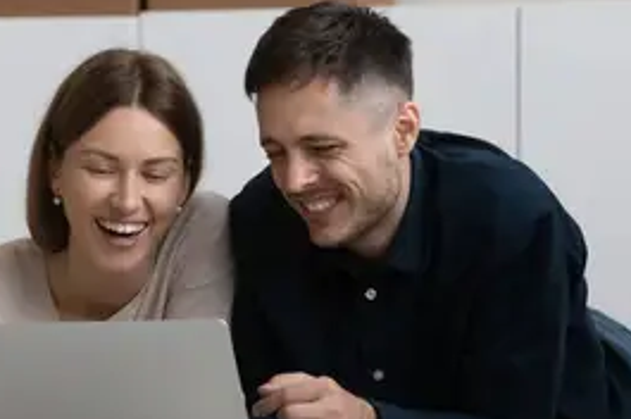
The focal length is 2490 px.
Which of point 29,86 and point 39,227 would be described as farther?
point 29,86

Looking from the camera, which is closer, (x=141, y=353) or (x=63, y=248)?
(x=141, y=353)

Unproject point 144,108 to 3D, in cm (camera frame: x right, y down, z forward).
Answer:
(-19, -11, 281)

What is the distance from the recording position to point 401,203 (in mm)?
2804

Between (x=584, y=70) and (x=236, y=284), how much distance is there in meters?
1.02

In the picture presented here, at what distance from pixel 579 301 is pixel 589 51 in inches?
34.7

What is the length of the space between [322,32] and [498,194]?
0.87 feet

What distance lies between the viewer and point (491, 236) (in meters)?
2.74

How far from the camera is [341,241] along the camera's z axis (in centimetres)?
275

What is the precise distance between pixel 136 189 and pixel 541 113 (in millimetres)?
1044

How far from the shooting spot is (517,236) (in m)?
2.73

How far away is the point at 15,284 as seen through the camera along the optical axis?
9.36 ft

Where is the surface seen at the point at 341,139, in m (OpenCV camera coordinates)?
(0.03, -0.08, 2.74)

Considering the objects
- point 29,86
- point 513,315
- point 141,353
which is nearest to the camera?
point 141,353

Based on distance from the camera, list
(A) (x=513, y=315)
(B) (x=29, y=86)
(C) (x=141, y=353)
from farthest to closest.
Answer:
(B) (x=29, y=86), (A) (x=513, y=315), (C) (x=141, y=353)

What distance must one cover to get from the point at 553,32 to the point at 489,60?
0.10 m

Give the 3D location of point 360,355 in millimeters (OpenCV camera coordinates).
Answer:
(50, 161, 2755)

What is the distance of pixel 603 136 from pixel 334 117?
98 centimetres

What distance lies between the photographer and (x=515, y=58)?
369 cm

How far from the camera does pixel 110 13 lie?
12.7 feet

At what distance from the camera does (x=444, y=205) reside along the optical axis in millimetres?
2779

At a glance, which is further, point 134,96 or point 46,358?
point 134,96

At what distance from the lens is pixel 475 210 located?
2.76 metres
